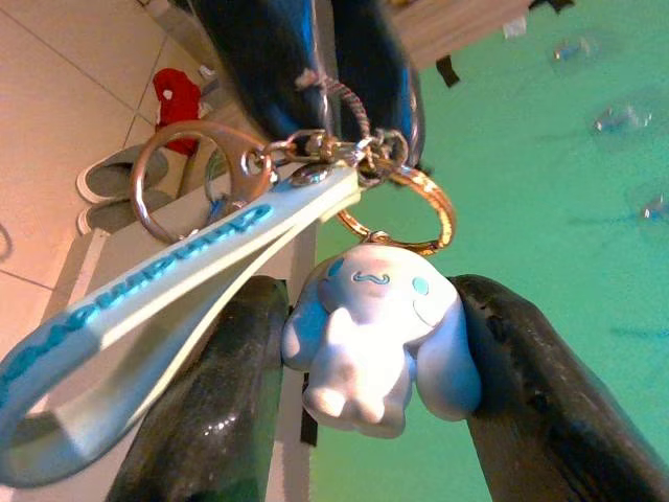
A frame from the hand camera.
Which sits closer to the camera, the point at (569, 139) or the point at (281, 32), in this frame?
The point at (281, 32)

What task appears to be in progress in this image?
The gripper appears to be picking up or moving a keychain above a green surface.

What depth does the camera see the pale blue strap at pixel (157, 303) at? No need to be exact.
Roughly 6 centimetres

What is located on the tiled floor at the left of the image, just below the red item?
It appears to be a pair of grey shoes with pale edges.

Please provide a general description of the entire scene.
A dark gripper holds a white and pale blue character keychain, which has metal rings and a pale blue strap with raised lettering. A green surface bearing several small, clear objects lies beneath it on the right. On the left, a tiled floor is visible with grey footwear and a red item.

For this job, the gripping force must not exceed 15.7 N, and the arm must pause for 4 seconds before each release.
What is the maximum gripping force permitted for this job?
The maximum permitted gripping force is 15.7 N.

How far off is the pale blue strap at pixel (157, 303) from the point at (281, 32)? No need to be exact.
Roughly 6 centimetres

